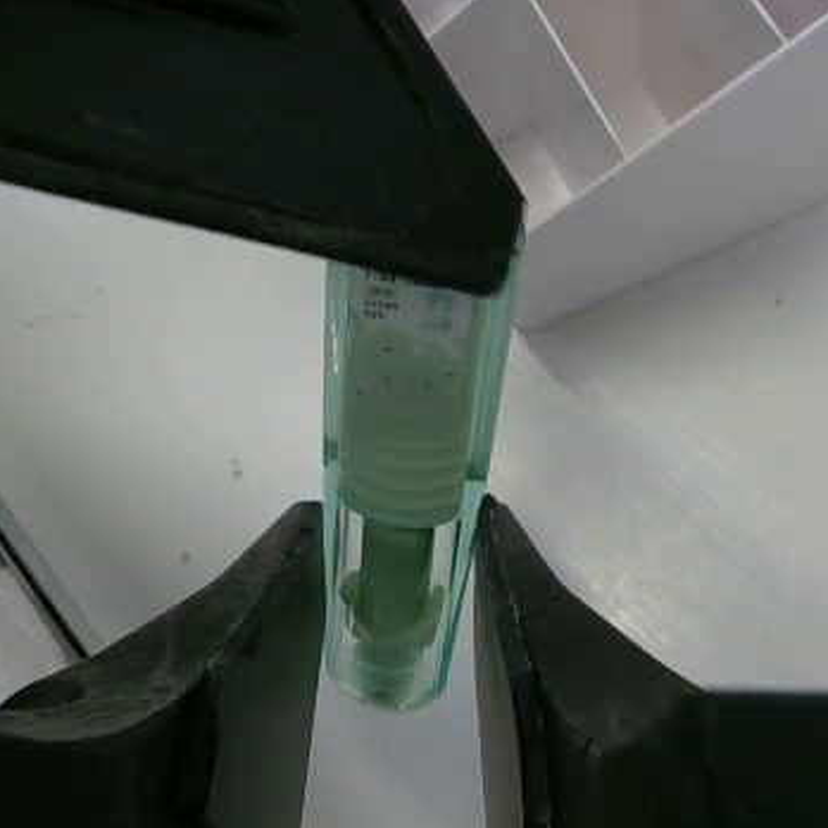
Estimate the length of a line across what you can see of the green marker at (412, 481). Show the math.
True span ≈ 2.3 cm
Edges: (326, 477), (483, 485)
Apparent span = √((483 − 326)² + (485 − 477)²) = 157 px
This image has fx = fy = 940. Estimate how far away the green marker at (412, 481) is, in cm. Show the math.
Distance from the camera = focal length × true span ÷ apparent span = 940 × 2.3 ÷ 157 = 13.8 cm
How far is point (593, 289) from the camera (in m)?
0.360
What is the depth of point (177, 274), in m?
0.423
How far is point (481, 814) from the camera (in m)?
0.312
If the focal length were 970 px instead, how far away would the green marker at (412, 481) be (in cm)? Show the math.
Distance from the camera = focal length × true span ÷ apparent span = 970 × 2.3 ÷ 157 = 14.2 cm
